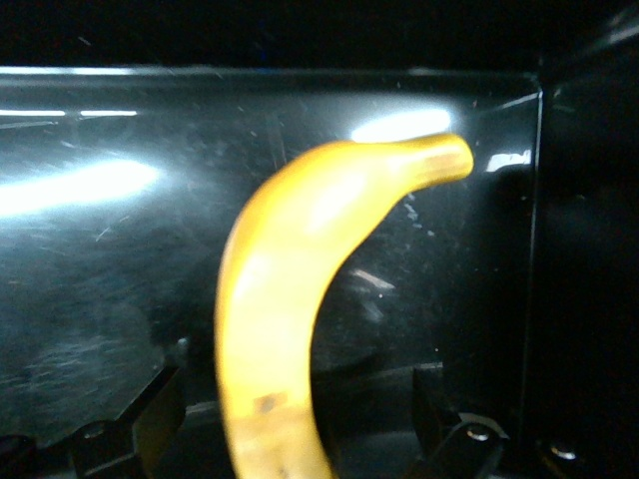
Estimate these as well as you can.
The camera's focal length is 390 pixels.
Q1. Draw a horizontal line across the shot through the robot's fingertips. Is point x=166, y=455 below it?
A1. Yes.

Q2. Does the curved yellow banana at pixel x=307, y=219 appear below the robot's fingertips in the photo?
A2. No.

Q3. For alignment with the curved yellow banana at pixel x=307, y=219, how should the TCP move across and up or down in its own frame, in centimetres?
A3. Needs 0.6 cm to the right and 7.4 cm up to point at the curved yellow banana at pixel x=307, y=219.

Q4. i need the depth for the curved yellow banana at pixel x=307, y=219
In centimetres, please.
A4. Somewhere near 11.8 cm.

